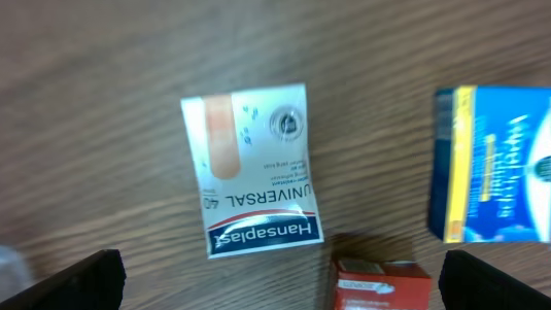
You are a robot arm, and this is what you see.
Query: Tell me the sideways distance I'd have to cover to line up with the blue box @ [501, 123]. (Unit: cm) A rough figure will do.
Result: right 15 centimetres
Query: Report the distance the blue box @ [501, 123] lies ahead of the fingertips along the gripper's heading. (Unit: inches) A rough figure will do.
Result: 6 inches
